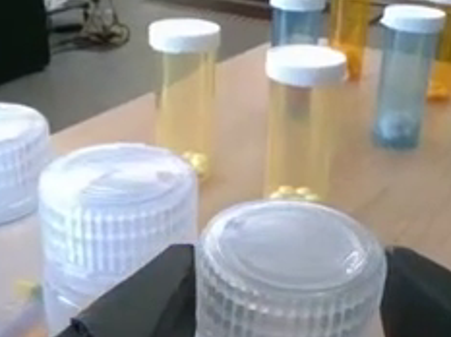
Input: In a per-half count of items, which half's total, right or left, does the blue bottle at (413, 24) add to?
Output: right
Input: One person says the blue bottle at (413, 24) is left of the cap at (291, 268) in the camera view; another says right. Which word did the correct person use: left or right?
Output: right
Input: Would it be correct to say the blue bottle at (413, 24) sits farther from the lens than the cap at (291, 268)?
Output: yes
